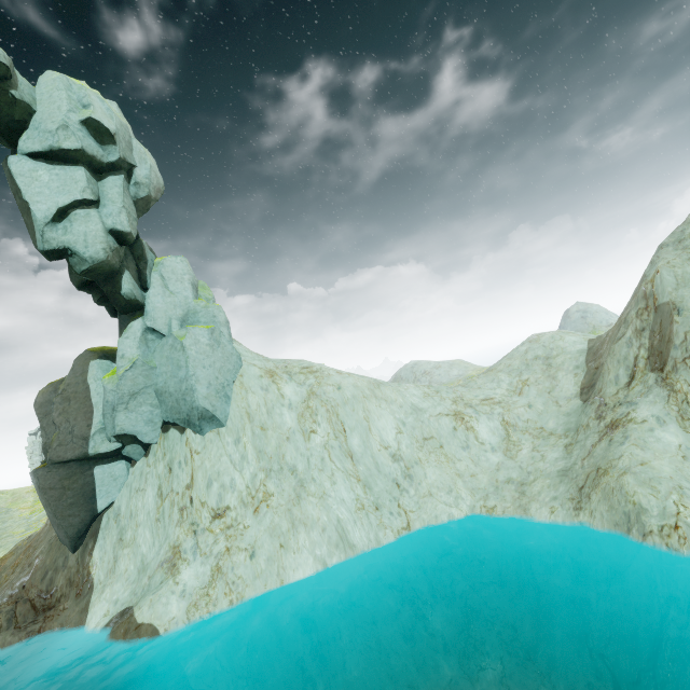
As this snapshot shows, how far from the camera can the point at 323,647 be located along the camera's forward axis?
14.4 meters

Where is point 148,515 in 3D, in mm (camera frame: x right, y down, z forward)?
(-10987, 9543, 19266)

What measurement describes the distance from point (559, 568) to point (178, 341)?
21.3m

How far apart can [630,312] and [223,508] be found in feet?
77.2

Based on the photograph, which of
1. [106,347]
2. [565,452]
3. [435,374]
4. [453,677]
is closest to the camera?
[453,677]

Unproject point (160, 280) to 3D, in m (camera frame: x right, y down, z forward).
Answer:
(-11.65, -4.04, 21.73)

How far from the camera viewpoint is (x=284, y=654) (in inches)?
561

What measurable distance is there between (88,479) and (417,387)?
2124 cm

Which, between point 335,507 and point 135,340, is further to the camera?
point 135,340

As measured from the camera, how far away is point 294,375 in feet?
76.8

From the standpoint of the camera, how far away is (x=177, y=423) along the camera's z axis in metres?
20.5

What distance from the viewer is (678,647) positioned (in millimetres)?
10430

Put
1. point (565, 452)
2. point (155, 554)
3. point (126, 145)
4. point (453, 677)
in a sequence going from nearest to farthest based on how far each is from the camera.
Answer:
point (453, 677)
point (565, 452)
point (155, 554)
point (126, 145)

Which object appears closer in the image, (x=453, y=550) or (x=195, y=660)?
(x=195, y=660)

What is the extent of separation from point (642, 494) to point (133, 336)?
25.2 m

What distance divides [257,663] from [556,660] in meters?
11.4

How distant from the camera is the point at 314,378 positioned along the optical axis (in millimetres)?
22953

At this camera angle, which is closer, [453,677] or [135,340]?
[453,677]

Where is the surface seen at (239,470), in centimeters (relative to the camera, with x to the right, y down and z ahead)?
(-590, 705, 1938)

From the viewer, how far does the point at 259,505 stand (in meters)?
18.1

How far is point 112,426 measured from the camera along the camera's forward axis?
65.0 feet

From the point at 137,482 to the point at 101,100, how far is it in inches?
845

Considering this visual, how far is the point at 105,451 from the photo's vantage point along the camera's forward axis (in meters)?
20.1
